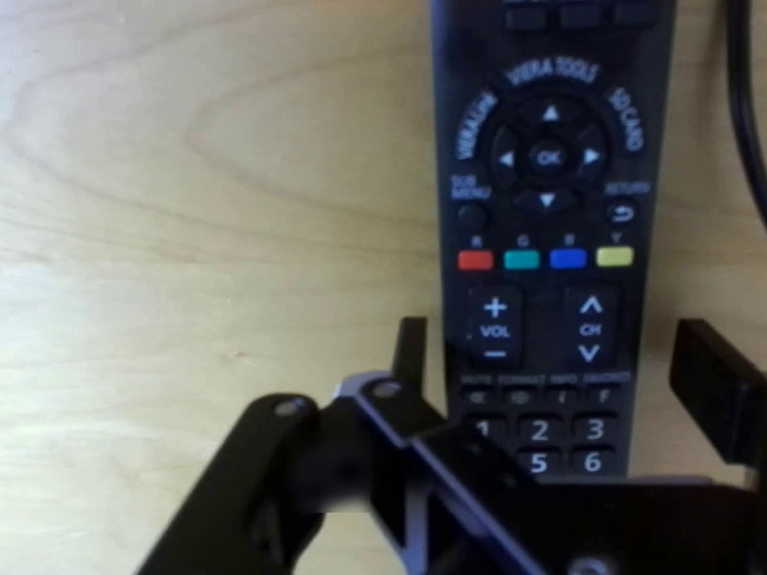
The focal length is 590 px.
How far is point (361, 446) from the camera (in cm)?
11.5
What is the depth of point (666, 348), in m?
0.169
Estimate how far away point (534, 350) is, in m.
0.143
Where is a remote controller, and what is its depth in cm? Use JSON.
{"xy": [551, 66], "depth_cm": 11.7}
